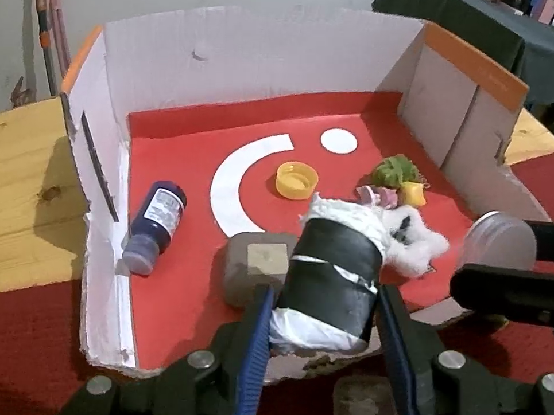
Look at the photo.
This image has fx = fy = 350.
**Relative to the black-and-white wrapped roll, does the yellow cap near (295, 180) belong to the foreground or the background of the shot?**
the background

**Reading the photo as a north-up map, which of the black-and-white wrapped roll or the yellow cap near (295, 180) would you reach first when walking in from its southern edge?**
the black-and-white wrapped roll

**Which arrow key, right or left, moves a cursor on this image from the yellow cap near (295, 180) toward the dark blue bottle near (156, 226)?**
left

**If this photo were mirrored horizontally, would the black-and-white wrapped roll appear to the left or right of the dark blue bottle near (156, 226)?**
left

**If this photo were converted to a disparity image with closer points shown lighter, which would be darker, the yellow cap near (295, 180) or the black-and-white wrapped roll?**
the yellow cap

